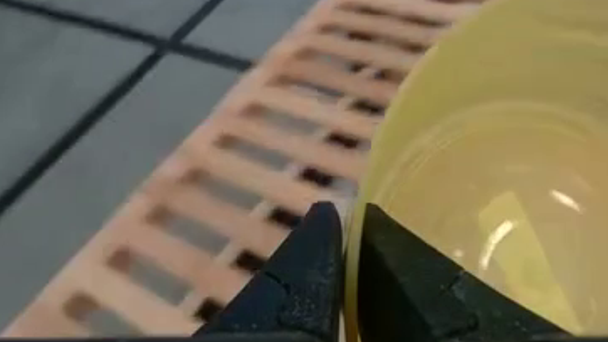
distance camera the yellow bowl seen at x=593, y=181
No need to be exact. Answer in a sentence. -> Relative to the camera, the yellow bowl seen at x=593, y=181 sits at a depth of 15 cm.
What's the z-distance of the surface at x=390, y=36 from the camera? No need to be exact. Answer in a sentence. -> The surface at x=390, y=36 appears at a camera distance of 34 cm.
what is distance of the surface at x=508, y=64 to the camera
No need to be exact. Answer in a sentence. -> From the viewpoint of this photo, the surface at x=508, y=64 is 14 cm away.
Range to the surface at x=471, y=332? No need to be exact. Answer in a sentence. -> From where the picture was taken, the surface at x=471, y=332 is about 6 cm away.
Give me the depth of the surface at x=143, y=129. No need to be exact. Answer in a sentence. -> Measured from the camera, the surface at x=143, y=129 is 188 cm away.
